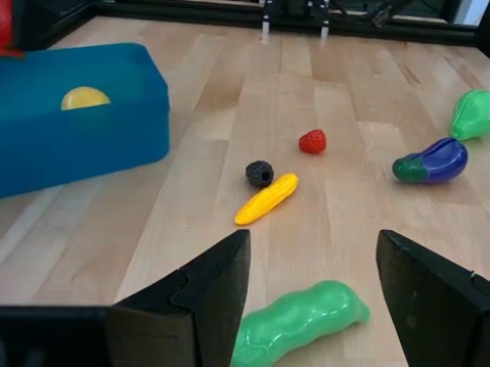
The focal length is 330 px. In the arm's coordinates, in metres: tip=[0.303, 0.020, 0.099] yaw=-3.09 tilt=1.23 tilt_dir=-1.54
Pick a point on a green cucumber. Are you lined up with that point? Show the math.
Green cucumber: at (300, 319)
Where the gripper would land if lowered straight down: below the picture
Error right in the picture ≈ 0.004 m
Error up in the picture ≈ 0.018 m
Picture right, in the arm's axes = (cos(yaw), sin(yaw)) = (cos(-3.09), sin(-3.09)) = (-0.999, -0.052)
Picture up, in the arm's axes = (-sin(yaw), cos(yaw)) = (0.052, -0.999)
Move = error right × picture right + error up × picture up = 0.004 × (-0.999, -0.052) + 0.018 × (0.052, -0.999) = (-0.003, -0.018) m
Target = tip + move = (0.303, 0.020) + (-0.003, -0.018) = (0.300, 0.002) m
Distance to move = √((-0.003)² + (-0.018)²) = 0.018 m
Lined up (within 0.02 m)? 0.018 < 0.02, so yes
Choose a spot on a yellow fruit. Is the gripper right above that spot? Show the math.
Yellow fruit: at (85, 98)
Where the gripper would land if lowered straight down: below the picture
Error right in the picture ≈ -0.188 m
Error up in the picture ≈ 0.209 m
Picture right, in the arm's axes = (cos(yaw), sin(yaw)) = (cos(-3.09), sin(-3.09)) = (-0.999, -0.052)
Picture up, in the arm's axes = (-sin(yaw), cos(yaw)) = (0.052, -0.999)
Move = error right × picture right + error up × picture up = -0.188 × (-0.999, -0.052) + 0.209 × (0.052, -0.999) = (0.199, -0.199) m
Target = tip + move = (0.303, 0.020) + (0.199, -0.199) = (0.502, -0.179) m
Distance to move = √(0.199² + (-0.199)²) = 0.281 m
Lined up (within 0.02 m)? 0.281 ≥ 0.02, so no
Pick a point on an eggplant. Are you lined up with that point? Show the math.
Eggplant: at (431, 163)
Where the gripper would land if lowered straight down: below the picture
Error right in the picture ≈ 0.124 m
Error up in the picture ≈ 0.165 m
Picture right, in the arm's axes = (cos(yaw), sin(yaw)) = (cos(-3.09), sin(-3.09)) = (-0.999, -0.052)
Picture up, in the arm's axes = (-sin(yaw), cos(yaw)) = (0.052, -0.999)
Move = error right × picture right + error up × picture up = 0.124 × (-0.999, -0.052) + 0.165 × (0.052, -0.999) = (-0.115, -0.171) m
Target = tip + move = (0.303, 0.020) + (-0.115, -0.171) = (0.188, -0.151) m
Distance to move = √((-0.115)² + (-0.171)²) = 0.206 m
Lined up (within 0.02 m)? 0.206 ≥ 0.02, so no
